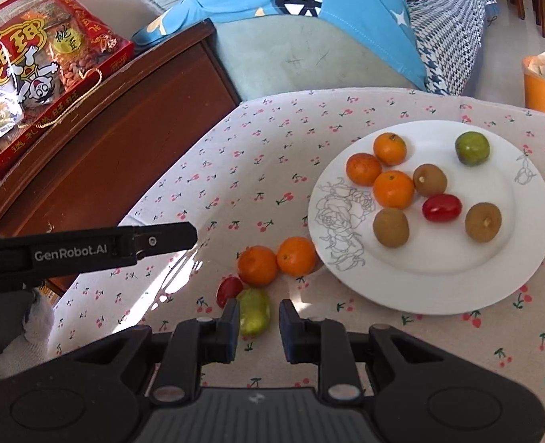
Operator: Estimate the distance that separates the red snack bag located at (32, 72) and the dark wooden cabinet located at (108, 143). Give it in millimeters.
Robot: 276
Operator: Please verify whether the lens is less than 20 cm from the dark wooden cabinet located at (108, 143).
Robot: No.
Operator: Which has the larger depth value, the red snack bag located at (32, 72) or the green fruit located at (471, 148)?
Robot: red snack bag
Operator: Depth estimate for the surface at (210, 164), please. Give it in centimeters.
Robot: 39.2
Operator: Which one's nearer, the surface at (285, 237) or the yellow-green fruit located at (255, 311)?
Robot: yellow-green fruit located at (255, 311)
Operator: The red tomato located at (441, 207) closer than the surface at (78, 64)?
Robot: Yes.
